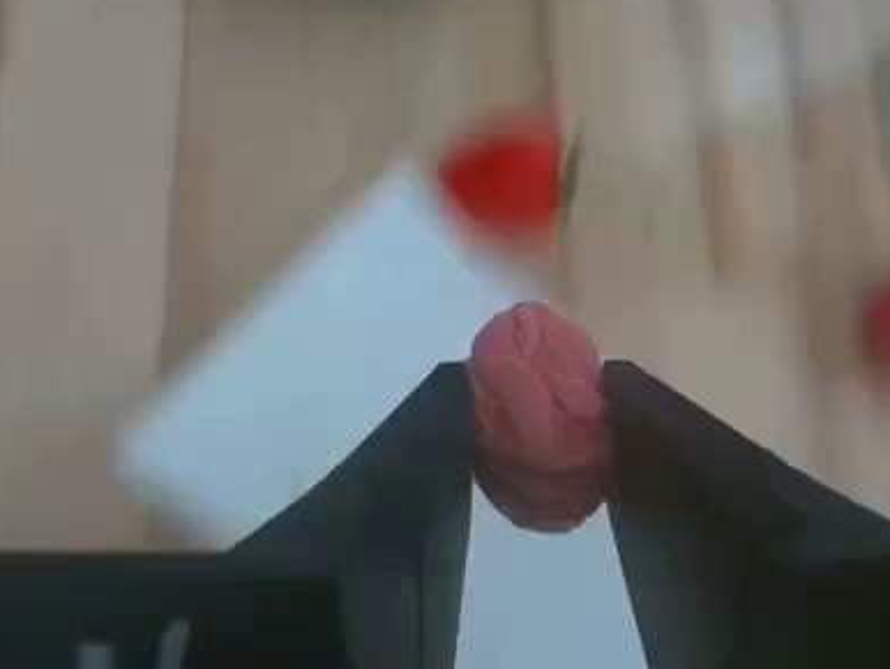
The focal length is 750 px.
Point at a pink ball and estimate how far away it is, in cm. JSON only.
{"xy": [533, 409], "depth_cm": 9.5}
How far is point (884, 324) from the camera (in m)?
0.331
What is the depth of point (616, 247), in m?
0.289
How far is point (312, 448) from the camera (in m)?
0.211
